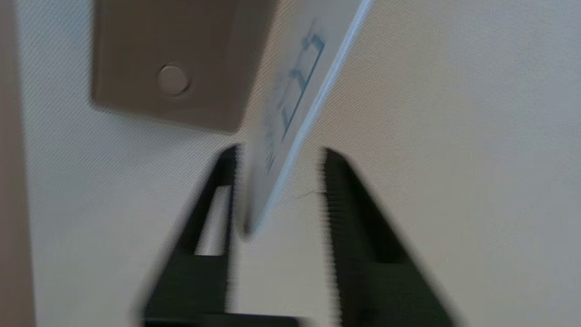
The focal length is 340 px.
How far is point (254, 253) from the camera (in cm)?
22.1
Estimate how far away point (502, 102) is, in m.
0.176
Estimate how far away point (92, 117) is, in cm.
18.1
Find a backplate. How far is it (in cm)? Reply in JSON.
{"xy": [173, 56], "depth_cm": 16.0}
